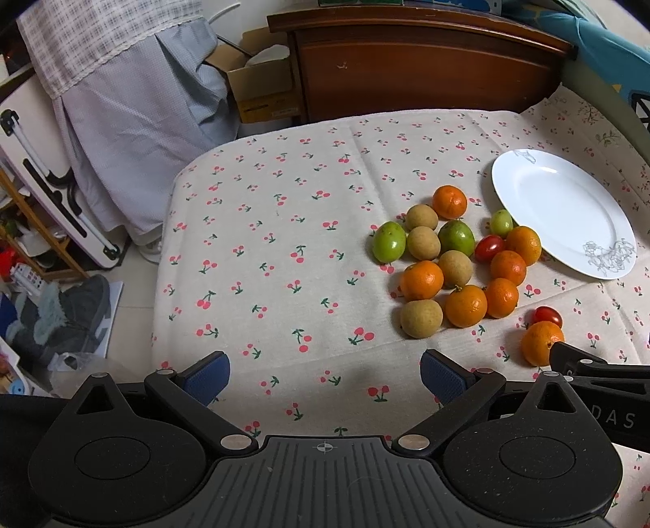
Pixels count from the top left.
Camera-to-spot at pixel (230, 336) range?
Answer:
Around 22.2 centimeters
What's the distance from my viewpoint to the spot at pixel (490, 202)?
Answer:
Around 27.7 centimeters
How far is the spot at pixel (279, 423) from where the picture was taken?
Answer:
Around 18.3 centimeters
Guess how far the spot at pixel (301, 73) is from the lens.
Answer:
Around 38.2 centimeters
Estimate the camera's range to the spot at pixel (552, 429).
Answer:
Around 5.3 centimeters
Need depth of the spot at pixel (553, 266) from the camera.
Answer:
Around 22.5 centimeters
